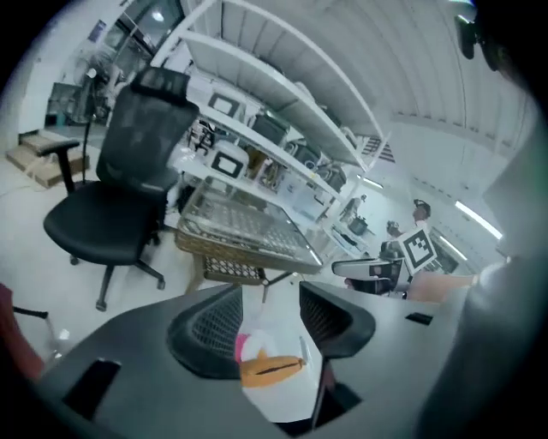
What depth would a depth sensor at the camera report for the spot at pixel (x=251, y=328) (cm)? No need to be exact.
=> Roughly 74 cm.
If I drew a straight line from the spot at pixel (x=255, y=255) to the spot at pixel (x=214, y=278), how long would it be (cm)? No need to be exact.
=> Roughly 36 cm.
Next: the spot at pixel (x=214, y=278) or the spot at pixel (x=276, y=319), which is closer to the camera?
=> The spot at pixel (x=214, y=278).
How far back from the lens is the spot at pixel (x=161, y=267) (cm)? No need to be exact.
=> Roughly 71 cm.
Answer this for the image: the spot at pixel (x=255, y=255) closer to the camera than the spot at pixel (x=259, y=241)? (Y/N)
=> Y.
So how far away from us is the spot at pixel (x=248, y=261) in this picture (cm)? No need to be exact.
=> Roughly 40 cm.
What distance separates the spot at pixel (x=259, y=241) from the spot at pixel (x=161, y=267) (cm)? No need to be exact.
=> Roughly 81 cm.
